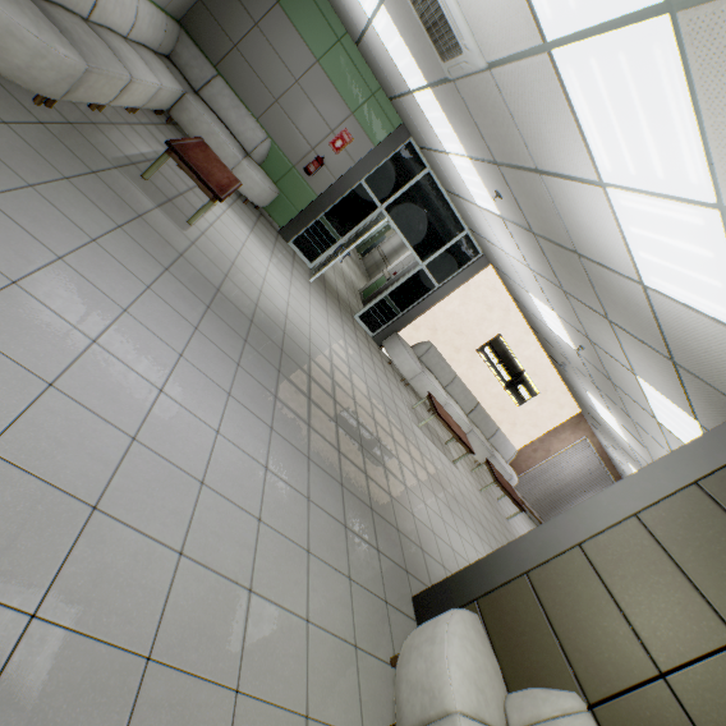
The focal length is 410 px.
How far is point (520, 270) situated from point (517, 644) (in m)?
5.69

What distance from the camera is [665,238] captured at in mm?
2681

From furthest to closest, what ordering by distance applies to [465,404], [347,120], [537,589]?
[465,404] → [347,120] → [537,589]

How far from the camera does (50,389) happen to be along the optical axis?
2164 millimetres

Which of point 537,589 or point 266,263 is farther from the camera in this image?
point 266,263

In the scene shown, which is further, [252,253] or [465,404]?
[465,404]

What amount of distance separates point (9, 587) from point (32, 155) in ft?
10.7

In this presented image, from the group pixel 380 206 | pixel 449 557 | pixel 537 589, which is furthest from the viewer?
pixel 380 206

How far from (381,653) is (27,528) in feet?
8.28

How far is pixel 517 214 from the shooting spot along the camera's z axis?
17.1ft

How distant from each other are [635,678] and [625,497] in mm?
1229

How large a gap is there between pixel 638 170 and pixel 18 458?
3.65m

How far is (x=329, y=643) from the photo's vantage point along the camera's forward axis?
2.69 m

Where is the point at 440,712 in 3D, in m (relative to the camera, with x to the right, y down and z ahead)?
(0.46, 2.05, 2.40)

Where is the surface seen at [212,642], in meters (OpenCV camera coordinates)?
(-0.74, 1.38, 2.05)

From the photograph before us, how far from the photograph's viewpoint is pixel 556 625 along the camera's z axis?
3.06 meters

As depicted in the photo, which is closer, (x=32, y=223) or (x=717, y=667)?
(x=717, y=667)

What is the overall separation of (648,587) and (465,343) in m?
7.95

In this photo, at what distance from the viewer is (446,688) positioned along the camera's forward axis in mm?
2487

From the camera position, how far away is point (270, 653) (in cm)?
228

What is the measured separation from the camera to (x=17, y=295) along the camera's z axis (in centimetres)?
235

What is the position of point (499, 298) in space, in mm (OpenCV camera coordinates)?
(3354, -1592, 9962)

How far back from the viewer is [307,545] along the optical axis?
123 inches
